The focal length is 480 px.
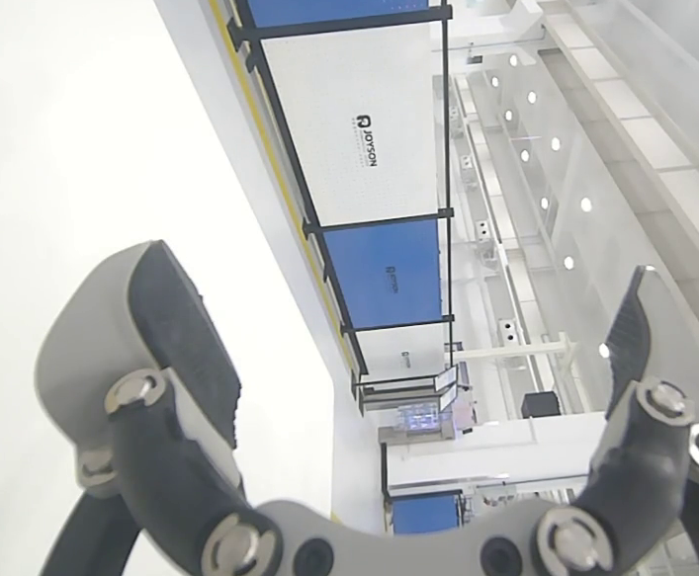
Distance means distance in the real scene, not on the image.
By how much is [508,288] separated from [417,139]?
416.8 cm

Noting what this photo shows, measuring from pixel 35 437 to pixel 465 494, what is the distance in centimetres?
468.4

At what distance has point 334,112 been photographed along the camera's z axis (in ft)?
7.577

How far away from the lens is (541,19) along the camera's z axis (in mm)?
4524

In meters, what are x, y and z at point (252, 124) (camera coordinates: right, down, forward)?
(-0.481, -0.824, 2.251)

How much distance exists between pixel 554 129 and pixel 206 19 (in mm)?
5166

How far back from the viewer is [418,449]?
441.8 centimetres

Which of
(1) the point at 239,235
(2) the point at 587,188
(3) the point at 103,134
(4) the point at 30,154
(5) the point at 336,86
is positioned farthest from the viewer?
(2) the point at 587,188

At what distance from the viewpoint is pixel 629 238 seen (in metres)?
4.561

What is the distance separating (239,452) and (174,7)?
65.87 inches

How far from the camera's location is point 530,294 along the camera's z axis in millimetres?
5958

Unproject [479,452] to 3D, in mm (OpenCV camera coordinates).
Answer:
(1239, 1550, 4268)

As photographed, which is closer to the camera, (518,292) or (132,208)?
(132,208)

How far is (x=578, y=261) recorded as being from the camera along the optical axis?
5626 mm

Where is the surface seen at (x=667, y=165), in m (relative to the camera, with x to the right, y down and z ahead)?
(3.001, -1.151, 3.764)

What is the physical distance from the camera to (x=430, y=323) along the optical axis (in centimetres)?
370.8

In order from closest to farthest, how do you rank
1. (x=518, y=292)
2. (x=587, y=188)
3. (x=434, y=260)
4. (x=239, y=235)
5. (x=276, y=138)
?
(x=239, y=235) → (x=276, y=138) → (x=434, y=260) → (x=587, y=188) → (x=518, y=292)

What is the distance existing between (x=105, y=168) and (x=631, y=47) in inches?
217.95

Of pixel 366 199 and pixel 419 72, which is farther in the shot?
pixel 366 199

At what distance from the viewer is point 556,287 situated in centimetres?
588.3

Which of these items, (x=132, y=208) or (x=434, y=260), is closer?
(x=132, y=208)

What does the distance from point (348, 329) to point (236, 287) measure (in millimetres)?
3341

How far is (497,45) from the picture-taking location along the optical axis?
16.341 ft
